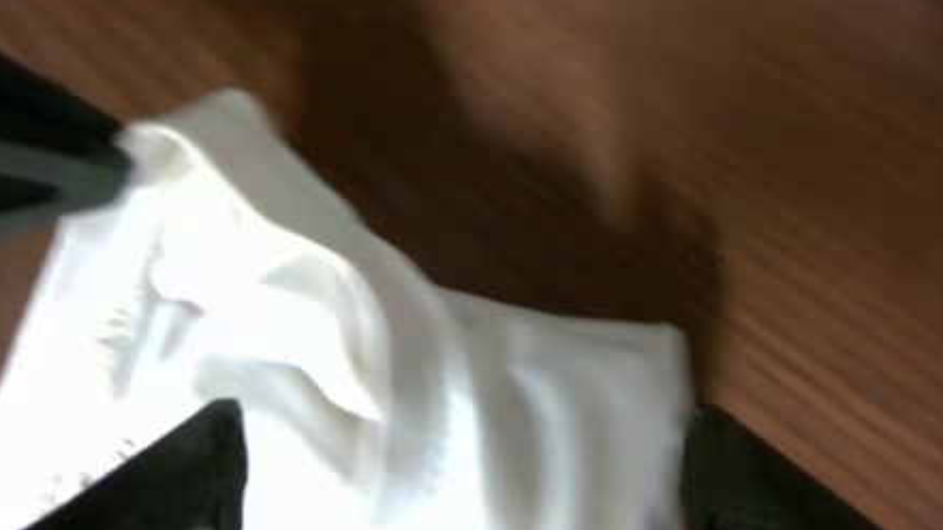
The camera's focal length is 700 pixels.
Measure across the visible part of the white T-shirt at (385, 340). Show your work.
Real span ~ 18.5 cm
Opposite edges: (16, 340), (685, 340)
Apparent span = 685 - 16 = 669 px
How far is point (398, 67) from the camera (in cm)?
22.7
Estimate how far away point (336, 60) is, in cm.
23.0
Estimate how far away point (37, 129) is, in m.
0.14
